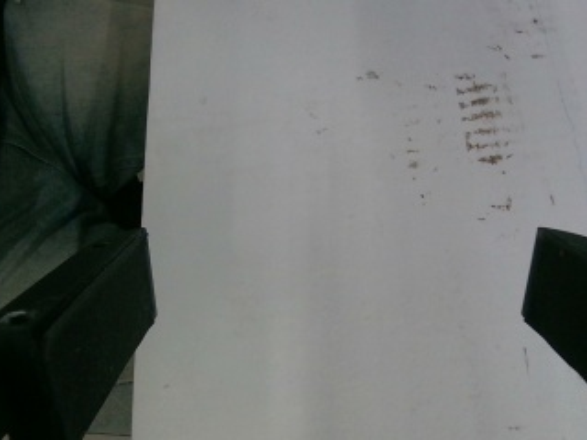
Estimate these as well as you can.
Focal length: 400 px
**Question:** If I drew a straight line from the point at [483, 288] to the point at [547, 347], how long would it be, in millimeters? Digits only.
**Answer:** 51

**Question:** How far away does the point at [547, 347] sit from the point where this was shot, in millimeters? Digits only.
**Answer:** 241

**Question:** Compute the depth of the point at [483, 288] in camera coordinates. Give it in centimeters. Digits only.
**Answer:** 25.0

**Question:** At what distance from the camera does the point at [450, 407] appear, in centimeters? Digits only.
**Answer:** 23.3

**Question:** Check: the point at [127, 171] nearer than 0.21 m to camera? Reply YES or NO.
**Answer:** NO

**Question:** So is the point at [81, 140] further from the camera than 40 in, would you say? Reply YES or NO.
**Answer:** NO

